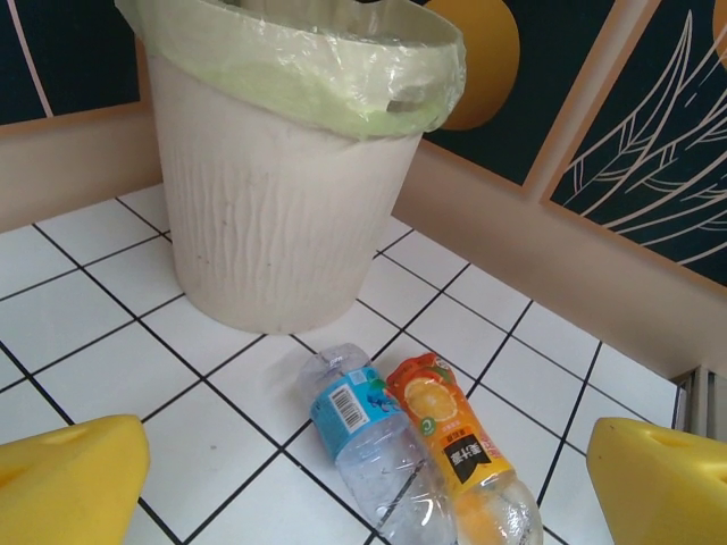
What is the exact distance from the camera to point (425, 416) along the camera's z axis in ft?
1.253

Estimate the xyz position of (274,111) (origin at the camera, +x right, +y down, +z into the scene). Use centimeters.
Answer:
(-5.8, -10.8, 29.7)

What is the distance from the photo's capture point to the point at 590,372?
538 mm

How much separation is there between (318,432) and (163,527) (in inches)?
5.44

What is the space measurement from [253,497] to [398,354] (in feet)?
0.685

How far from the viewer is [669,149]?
51.7 cm

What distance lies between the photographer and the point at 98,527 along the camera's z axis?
78mm

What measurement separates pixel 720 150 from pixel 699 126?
0.035 meters

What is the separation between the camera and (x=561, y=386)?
509 millimetres

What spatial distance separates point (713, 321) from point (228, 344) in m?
0.593

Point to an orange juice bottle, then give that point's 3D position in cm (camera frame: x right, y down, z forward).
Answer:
[454, 449], at (7.5, 13.9, 35.7)

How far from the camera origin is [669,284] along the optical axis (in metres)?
0.577

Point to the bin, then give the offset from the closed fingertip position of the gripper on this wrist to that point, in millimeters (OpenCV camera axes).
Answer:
(273, 227), offset (-74, -73, 276)

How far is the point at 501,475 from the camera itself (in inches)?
13.46

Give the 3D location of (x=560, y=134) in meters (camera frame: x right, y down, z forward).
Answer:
(0.258, -0.182, 0.577)

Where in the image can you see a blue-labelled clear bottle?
[364,426]

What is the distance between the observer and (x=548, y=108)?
1.882ft

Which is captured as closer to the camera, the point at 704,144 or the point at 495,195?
the point at 704,144

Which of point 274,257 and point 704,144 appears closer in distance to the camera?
point 274,257

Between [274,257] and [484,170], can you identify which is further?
[484,170]
